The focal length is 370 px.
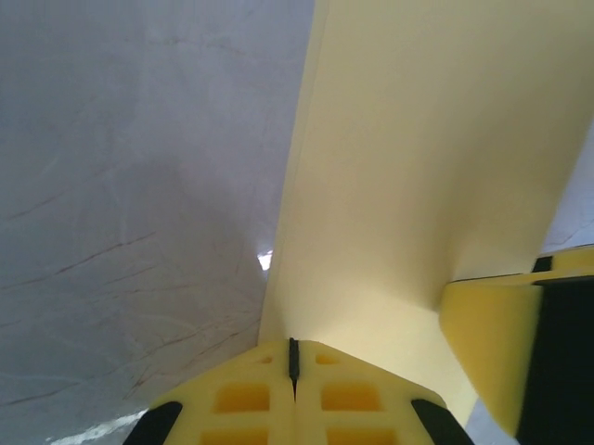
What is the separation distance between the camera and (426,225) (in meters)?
0.111

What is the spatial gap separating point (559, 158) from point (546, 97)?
0.033 meters

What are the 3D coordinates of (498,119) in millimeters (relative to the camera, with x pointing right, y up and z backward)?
(64, 33, -112)

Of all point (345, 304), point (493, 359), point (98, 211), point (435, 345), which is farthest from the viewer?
point (435, 345)

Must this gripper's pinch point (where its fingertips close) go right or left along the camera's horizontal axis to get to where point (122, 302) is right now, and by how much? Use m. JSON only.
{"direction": "left", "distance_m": 0.033}

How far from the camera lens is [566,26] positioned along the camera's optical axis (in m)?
0.115

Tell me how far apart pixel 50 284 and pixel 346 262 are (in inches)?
2.66

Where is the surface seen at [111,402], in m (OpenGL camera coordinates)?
(-0.038, -0.038, -0.076)

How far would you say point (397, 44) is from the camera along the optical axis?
83 millimetres

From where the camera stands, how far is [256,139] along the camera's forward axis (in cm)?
7.3

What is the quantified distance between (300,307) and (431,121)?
0.060 metres

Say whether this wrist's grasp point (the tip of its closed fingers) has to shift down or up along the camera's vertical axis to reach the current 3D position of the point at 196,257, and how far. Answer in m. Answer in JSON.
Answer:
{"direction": "up", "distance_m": 0.028}

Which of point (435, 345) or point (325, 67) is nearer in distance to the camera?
point (325, 67)

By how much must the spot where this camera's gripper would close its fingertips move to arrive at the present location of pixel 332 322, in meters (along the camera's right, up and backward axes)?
(0.011, 0.007, -0.012)

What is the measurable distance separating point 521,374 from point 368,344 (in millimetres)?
47

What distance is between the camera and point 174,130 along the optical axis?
0.064 meters

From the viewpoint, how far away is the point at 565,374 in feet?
0.240

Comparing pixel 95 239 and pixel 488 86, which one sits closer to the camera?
pixel 95 239

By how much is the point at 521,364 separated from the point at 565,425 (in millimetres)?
13

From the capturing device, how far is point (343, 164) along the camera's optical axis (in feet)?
0.284

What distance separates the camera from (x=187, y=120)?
0.064 meters

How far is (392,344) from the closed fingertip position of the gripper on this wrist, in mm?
46

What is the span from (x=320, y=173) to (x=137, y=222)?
0.133ft

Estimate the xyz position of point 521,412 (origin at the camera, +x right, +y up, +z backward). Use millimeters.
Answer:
(50, -41, -79)

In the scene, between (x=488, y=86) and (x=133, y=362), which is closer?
(x=133, y=362)

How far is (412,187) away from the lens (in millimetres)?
102

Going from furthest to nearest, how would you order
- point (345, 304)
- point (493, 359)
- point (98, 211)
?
1. point (345, 304)
2. point (493, 359)
3. point (98, 211)
